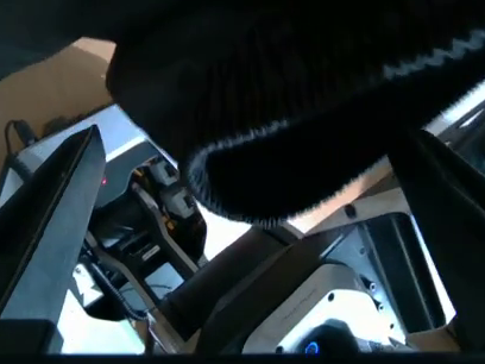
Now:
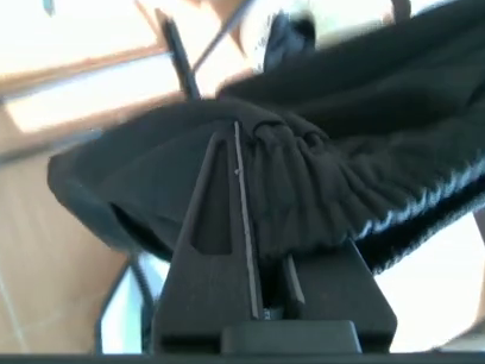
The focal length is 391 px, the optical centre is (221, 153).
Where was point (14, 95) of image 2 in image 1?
out of view
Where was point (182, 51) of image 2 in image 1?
out of view
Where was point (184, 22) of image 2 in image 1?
out of view
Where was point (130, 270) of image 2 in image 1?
[10, 170]
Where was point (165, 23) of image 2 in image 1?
out of view
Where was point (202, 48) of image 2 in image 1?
out of view
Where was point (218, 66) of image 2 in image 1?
out of view
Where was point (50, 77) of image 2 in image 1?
out of view
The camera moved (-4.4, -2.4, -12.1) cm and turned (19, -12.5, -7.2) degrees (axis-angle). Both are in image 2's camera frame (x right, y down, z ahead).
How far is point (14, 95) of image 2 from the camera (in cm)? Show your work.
Same point in image 1: out of view, so can't triangulate
Depth by eye ≈ 108.9 cm
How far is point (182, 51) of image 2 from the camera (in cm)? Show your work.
Same point in image 1: out of view, so can't triangulate
Depth by eye ≈ 124.2 cm
